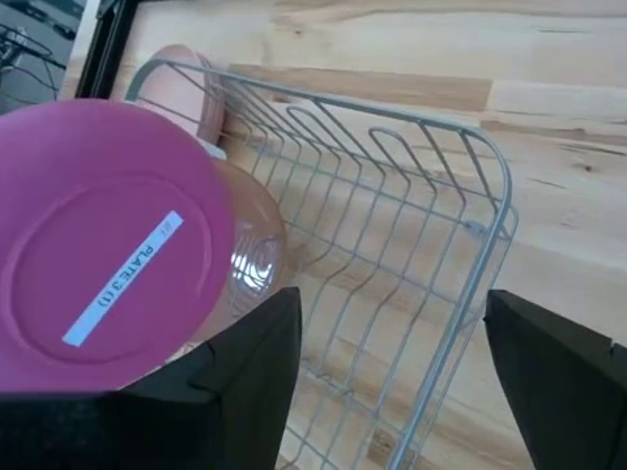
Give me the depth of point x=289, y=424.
~422 millimetres
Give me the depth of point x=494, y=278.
~326 millimetres
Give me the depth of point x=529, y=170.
~323 millimetres
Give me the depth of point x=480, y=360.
~324 millimetres
